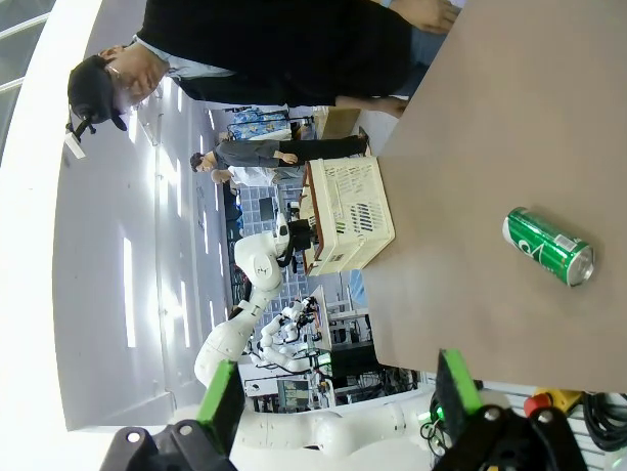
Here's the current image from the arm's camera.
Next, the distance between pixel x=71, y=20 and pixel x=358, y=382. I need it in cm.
Roughly 422.4 centimetres

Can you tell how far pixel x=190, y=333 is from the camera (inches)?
Roughly 191.6 inches

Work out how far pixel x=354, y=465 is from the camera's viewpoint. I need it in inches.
Roughly 66.2 inches

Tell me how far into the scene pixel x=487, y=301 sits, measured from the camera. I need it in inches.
Roughly 21.5 inches

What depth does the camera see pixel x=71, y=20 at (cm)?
Roughly 226.9 centimetres

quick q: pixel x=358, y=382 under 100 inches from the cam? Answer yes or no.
No

